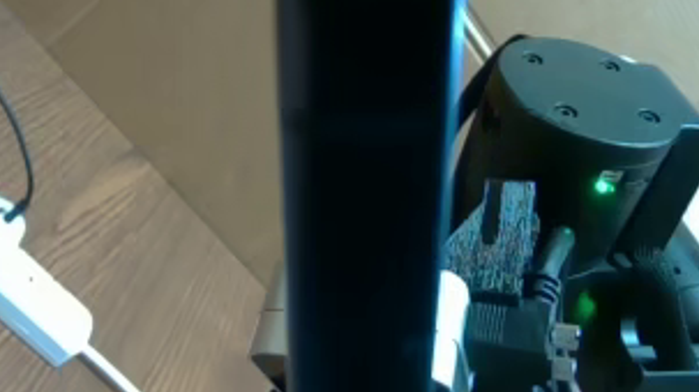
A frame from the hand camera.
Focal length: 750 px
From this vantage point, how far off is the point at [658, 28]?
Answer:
Around 916 mm
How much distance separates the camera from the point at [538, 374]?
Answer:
Around 151 mm
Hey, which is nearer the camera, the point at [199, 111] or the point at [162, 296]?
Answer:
The point at [162, 296]
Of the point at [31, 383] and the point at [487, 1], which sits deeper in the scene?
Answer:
The point at [487, 1]
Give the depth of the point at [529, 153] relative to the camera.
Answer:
Around 210 mm
